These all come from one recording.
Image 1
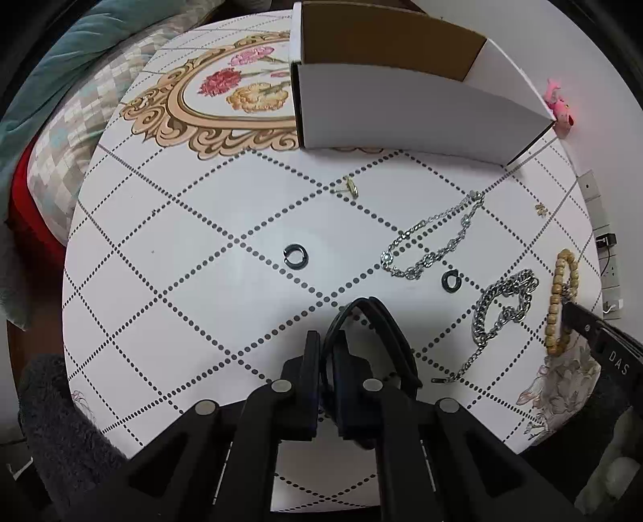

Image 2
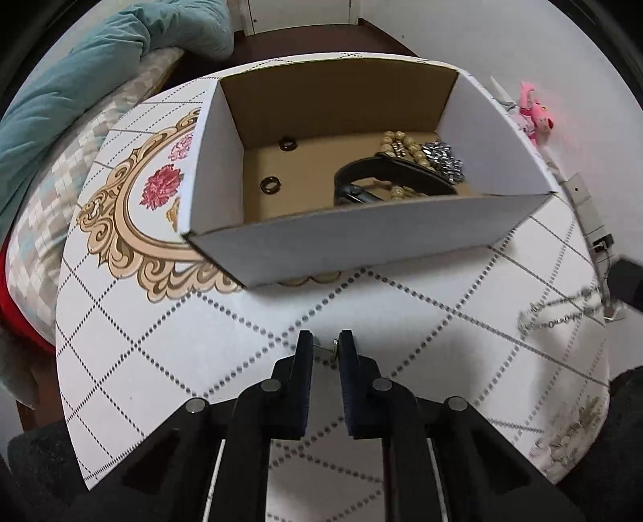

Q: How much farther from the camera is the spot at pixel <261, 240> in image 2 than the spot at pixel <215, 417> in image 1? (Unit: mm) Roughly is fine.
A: 25 millimetres
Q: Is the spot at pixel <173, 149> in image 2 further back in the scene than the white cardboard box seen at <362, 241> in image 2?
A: yes
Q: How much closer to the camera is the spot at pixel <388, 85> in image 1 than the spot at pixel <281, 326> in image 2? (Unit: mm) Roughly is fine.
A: 39 millimetres
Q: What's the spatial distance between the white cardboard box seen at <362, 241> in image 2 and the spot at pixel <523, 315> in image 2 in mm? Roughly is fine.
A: about 137 millimetres
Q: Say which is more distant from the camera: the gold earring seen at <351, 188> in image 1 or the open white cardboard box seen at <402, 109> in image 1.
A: the gold earring
